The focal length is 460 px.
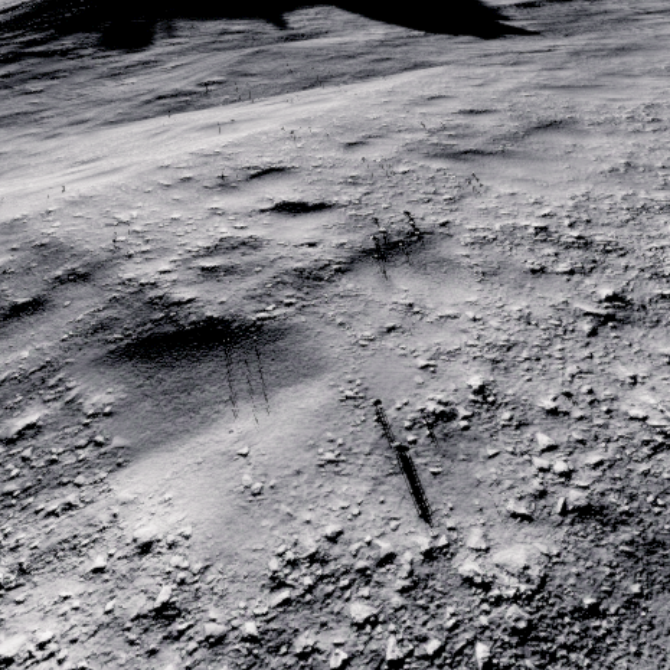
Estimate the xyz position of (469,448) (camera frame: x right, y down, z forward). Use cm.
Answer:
(59, 50, 206)

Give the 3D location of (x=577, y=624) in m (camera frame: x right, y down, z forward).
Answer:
(0.79, 0.94, 1.55)

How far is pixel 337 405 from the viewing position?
2.26 meters

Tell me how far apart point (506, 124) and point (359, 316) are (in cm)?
492

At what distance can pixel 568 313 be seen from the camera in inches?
111

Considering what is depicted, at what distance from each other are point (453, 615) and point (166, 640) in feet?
3.11

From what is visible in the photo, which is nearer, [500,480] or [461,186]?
[500,480]

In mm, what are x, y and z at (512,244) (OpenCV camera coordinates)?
(1376, -712, 3546)

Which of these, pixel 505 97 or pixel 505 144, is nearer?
pixel 505 144

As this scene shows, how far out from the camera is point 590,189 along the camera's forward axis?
4.44 m

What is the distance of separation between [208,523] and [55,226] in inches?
130

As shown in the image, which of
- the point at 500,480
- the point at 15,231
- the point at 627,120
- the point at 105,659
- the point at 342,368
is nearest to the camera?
the point at 105,659

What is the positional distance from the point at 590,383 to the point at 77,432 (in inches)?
103

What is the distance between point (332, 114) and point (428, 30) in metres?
11.2

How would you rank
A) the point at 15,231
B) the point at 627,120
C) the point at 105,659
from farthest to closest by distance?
1. the point at 627,120
2. the point at 15,231
3. the point at 105,659

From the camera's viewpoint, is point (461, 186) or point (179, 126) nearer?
point (461, 186)

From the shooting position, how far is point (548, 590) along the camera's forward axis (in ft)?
5.35

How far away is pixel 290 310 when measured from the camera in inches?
113

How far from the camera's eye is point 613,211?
4.03 m

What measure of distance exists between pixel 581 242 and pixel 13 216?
16.1 feet

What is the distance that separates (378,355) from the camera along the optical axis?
8.29 feet

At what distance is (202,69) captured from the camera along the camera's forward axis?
12656 millimetres

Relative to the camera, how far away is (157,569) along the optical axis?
1725 millimetres
